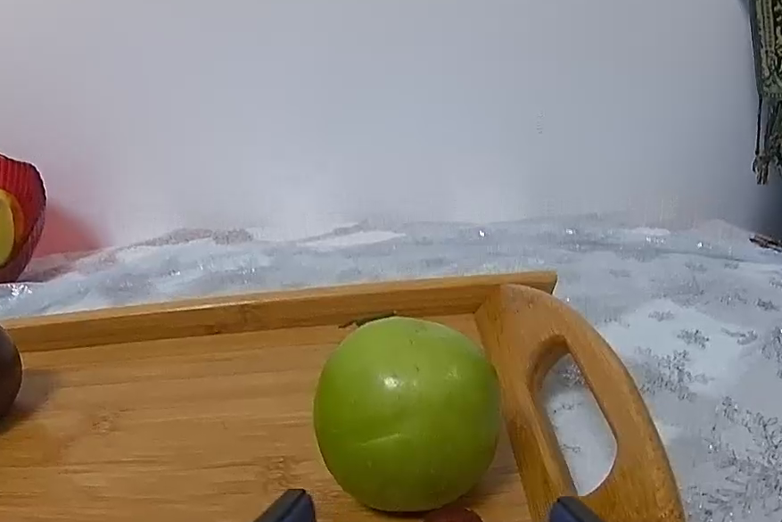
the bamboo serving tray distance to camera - 26cm.
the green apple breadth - 6cm.
